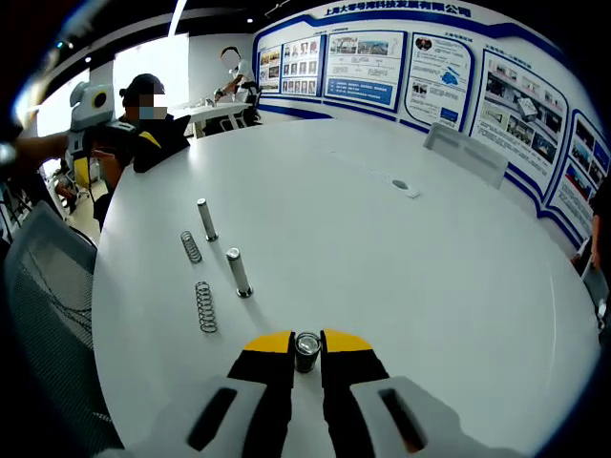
Is the surface at 278,151 nearer to the point the photo was taken from than the surface at 262,313? Reply YES or NO.
Answer:
NO.
Which would the camera see as farther away: the surface at 290,250 or the surface at 470,235? Answer in a sentence.
Answer:
Ranking the surface at 290,250 and the surface at 470,235 by depth, the farther comes out as the surface at 470,235.
How far is the surface at 168,251 from where the picture was taken? Give it in m. Answer in a sentence.
Answer:
The z-distance from the camera to the surface at 168,251 is 0.22 m.
What's the distance to the surface at 468,134 from the camera position? Give it in m. Answer in a sentence.
Answer:
The depth of the surface at 468,134 is 1.26 m.
Range to the surface at 327,78? Give it in m. Answer in a sentence.
Answer:
From where the picture was taken, the surface at 327,78 is about 2.19 m away.
